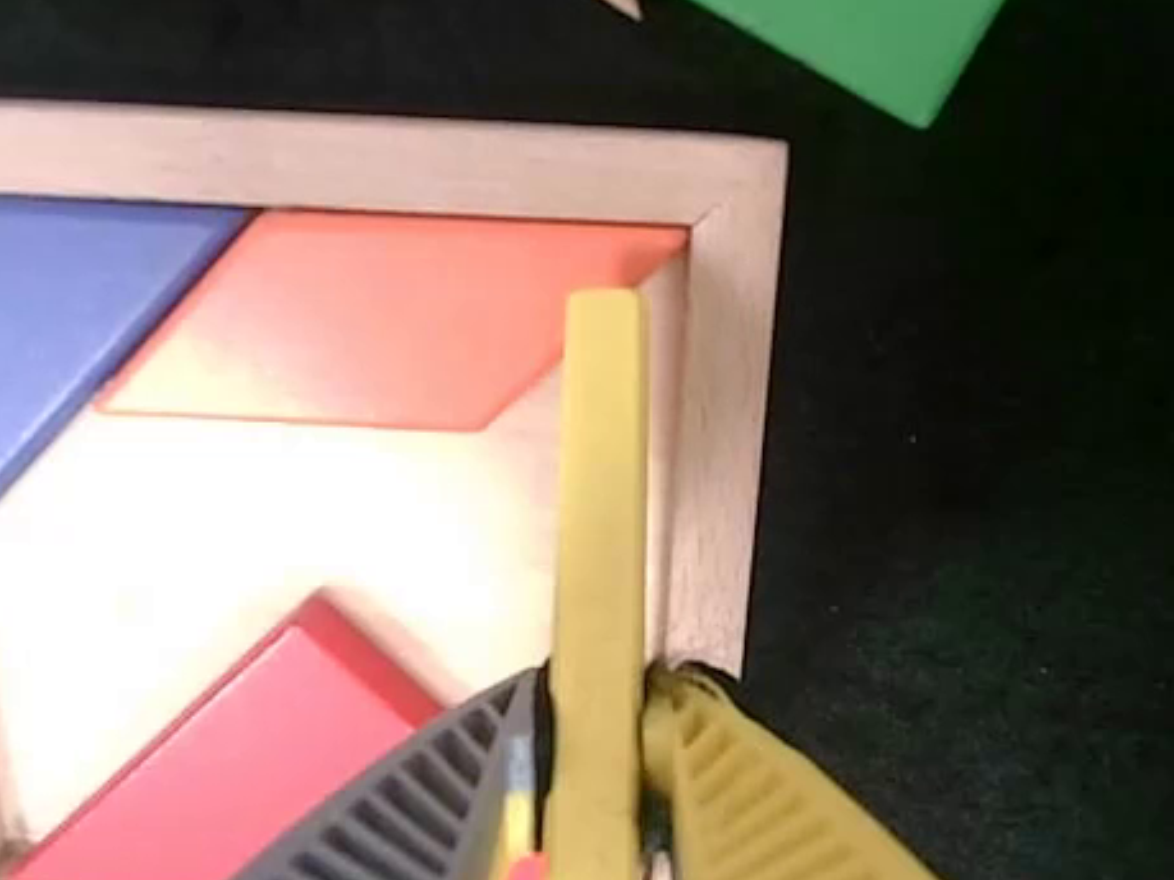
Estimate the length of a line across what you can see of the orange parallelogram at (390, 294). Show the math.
Real span ≈ 2.6 cm
Edge pixels: (385, 427), (394, 214)
Span in the image = √((394 - 385)² + (427 - 214)²) = 213 px
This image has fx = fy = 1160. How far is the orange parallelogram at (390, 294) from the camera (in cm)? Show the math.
Distance from the camera = focal length × real span / span in the image = 1160 × 2.6 / 213 = 14.2 cm
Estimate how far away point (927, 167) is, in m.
0.130
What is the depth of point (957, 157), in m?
0.129
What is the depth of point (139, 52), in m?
0.130
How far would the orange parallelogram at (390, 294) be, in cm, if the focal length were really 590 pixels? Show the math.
Distance from the camera = focal length × real span / span in the image = 590 × 2.6 / 213 = 7.2 cm
